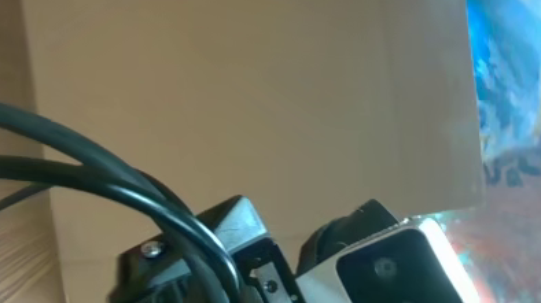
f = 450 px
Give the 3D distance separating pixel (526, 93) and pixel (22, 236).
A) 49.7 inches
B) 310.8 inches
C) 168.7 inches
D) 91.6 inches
D) 91.6 inches
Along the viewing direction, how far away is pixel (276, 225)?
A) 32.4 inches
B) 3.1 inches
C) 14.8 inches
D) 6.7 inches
A) 32.4 inches
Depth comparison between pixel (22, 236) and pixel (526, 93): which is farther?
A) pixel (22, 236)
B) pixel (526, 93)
B) pixel (526, 93)
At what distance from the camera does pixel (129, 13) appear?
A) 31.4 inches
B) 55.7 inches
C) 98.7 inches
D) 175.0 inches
A) 31.4 inches
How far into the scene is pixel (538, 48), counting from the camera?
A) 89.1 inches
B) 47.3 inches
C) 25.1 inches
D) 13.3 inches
A) 89.1 inches
